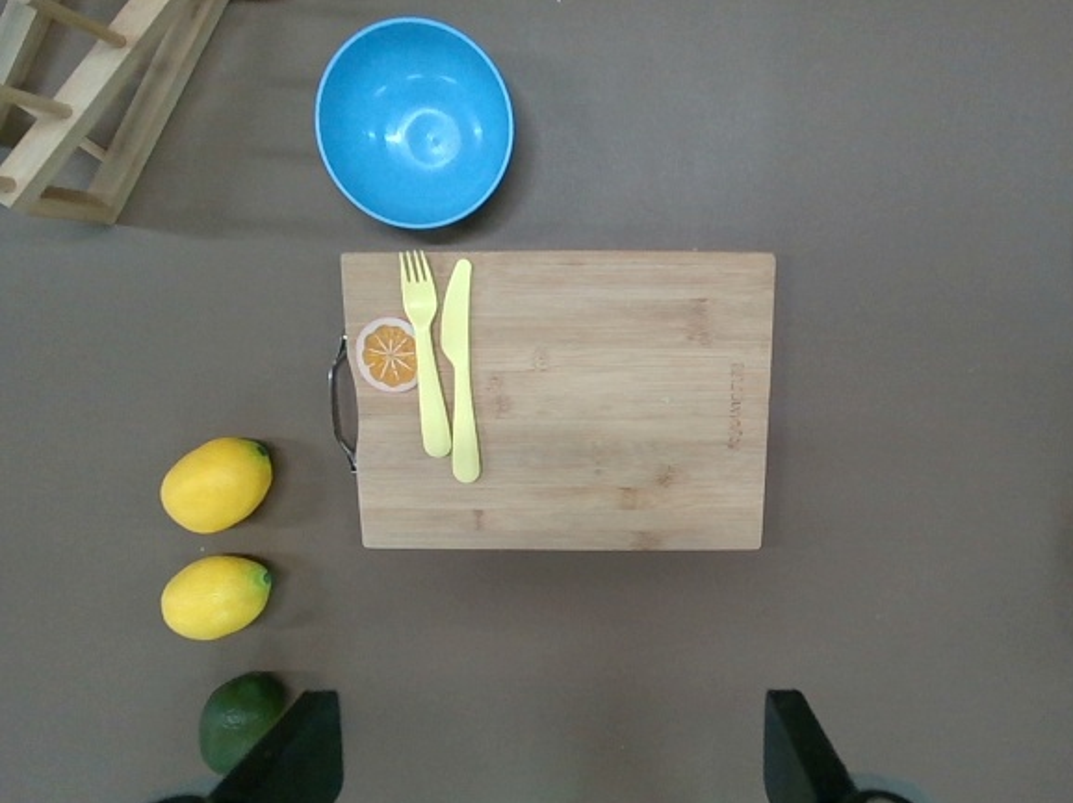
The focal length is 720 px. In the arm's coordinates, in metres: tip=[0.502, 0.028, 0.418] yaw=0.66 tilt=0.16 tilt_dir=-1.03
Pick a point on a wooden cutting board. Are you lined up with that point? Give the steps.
Wooden cutting board: at (594, 408)
Spot straight below the gripper: (596, 384)
Gap right in the picture ~ -0.001 m
Gap up in the picture ~ -0.019 m
Picture right, in the arm's axes = (cos(yaw), sin(yaw)) = (cos(0.66), sin(0.66)) = (0.790, 0.613)
Picture up, in the arm's axes = (-sin(yaw), cos(yaw)) = (-0.613, 0.790)
Move = gap right * picture right + gap up * picture up = -0.001 * (0.790, 0.613) + (-0.019) * (-0.613, 0.790) = (0.011, -0.016) m
Goal = tip + move = (0.502, 0.028) + (0.011, -0.016) = (0.513, 0.012) m
Length of the move = sqrt(0.011**2 + (-0.016)**2) = 0.019 m
Lined up (within 0.02 m)? 0.019 < 0.02, so yes
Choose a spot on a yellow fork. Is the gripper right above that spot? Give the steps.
Yellow fork: at (424, 362)
Spot straight below the gripper: (596, 384)
Gap right in the picture ~ -0.131 m
Gap up in the picture ~ 0.020 m
Picture right, in the arm's axes = (cos(yaw), sin(yaw)) = (cos(0.66), sin(0.66)) = (0.790, 0.613)
Picture up, in the arm's axes = (-sin(yaw), cos(yaw)) = (-0.613, 0.790)
Move = gap right * picture right + gap up * picture up = -0.131 * (0.790, 0.613) + 0.020 * (-0.613, 0.790) = (-0.116, -0.065) m
Goal = tip + move = (0.502, 0.028) + (-0.116, -0.065) = (0.386, -0.037) m
Length of the move = sqrt((-0.116)**2 + (-0.065)**2) = 0.133 m
Lined up (within 0.02 m)? 0.133 >= 0.02, so no
